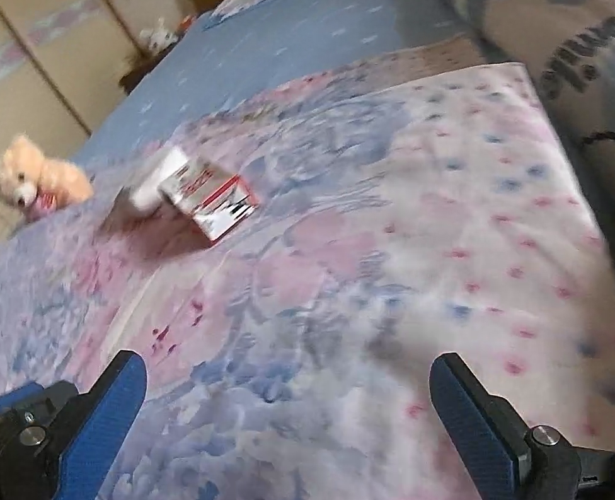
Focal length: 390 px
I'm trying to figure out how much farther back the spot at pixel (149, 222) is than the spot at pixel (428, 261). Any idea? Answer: The spot at pixel (149, 222) sits 157 millimeters further back.
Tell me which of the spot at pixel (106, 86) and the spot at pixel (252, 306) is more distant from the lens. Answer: It's the spot at pixel (106, 86).
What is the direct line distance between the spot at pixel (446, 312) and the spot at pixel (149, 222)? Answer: It's about 284 millimeters.
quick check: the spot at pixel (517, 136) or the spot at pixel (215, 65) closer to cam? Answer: The spot at pixel (517, 136), it seems.
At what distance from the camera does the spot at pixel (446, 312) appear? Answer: 165 millimeters, roughly.
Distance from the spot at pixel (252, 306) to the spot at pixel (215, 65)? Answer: It comes to 1012 millimeters.
